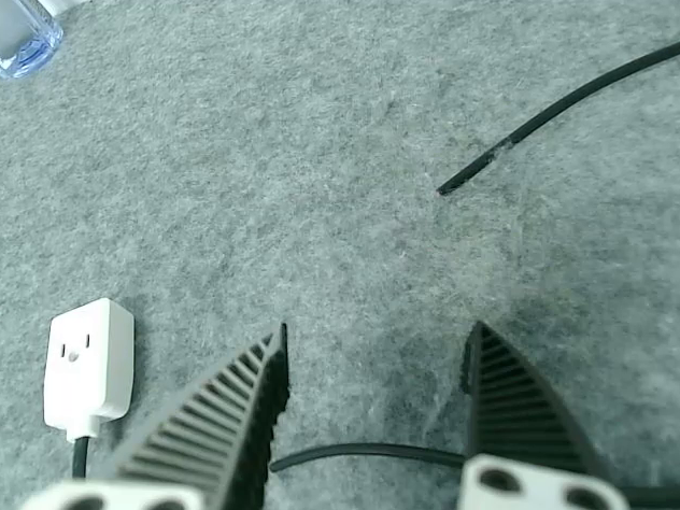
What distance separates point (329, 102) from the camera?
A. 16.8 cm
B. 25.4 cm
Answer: B.
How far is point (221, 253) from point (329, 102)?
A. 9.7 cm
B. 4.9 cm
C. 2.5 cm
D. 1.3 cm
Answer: A.
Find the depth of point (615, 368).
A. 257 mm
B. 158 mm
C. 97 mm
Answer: B.
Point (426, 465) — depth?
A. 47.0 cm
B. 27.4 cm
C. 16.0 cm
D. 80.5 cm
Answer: C.
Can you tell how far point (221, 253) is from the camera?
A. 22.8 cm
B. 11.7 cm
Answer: A.
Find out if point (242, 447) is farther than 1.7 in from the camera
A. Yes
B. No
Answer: A.
